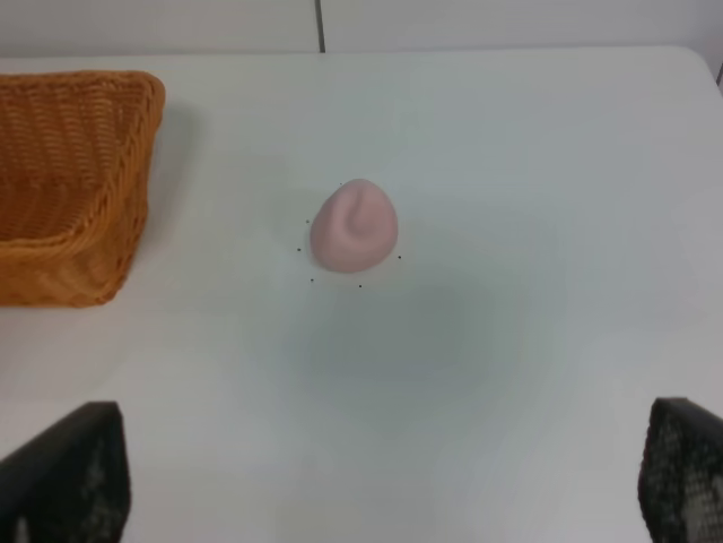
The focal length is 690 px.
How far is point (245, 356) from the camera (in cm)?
45.1
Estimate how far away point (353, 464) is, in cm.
40.0
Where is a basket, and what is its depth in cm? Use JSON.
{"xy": [68, 192], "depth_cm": 56.3}
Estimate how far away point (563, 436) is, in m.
0.41
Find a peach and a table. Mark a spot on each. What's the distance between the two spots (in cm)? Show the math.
Peach: at (353, 226), depth ≈ 48.0 cm
Table: at (531, 158), depth ≈ 57.8 cm
Gap across the image ≈ 16.1 cm
Depth gap = 57.8 − 48.0 = 9.8 cm
Straight-line distance = √(gap across the image² + depth gap²) = √(16.1² + 9.8²) = 18.8 cm
